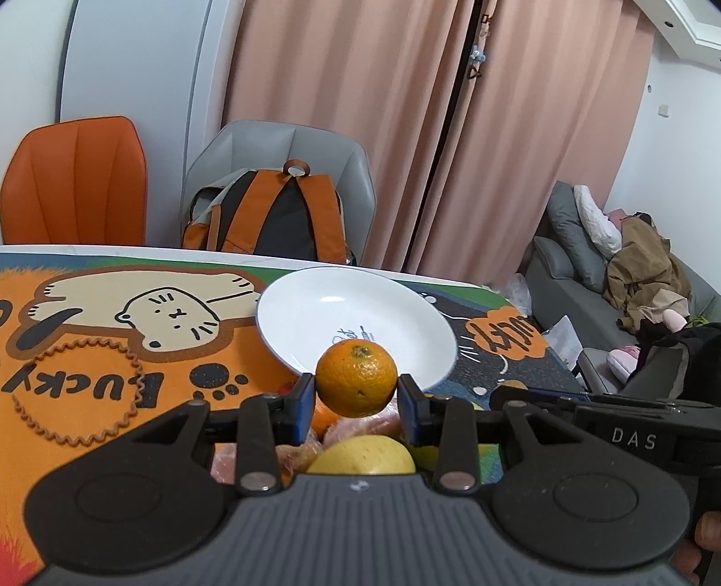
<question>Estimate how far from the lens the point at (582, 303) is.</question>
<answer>Close to 1533 mm.</answer>
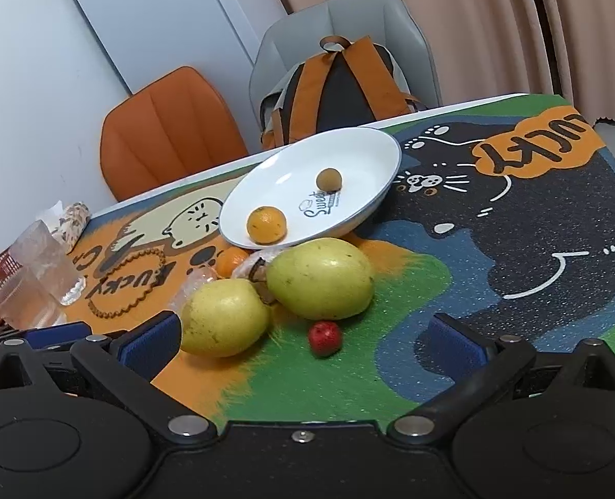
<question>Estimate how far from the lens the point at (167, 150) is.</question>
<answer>Close to 1170 mm.</answer>
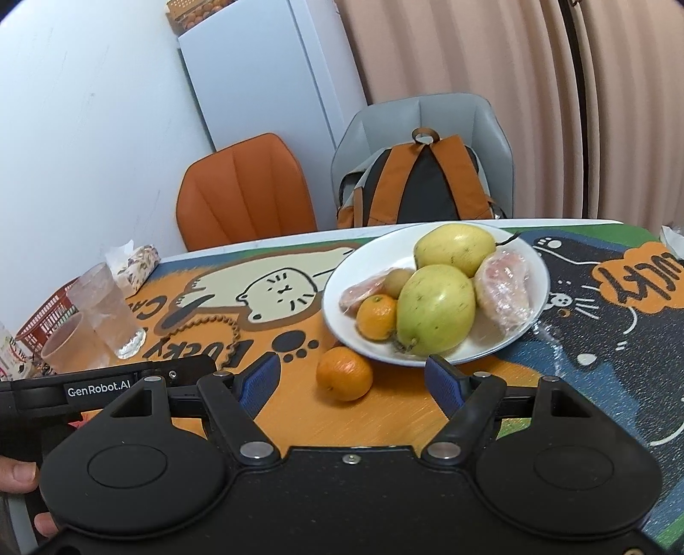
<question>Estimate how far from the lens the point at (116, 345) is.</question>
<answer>Close to 345 mm.</answer>
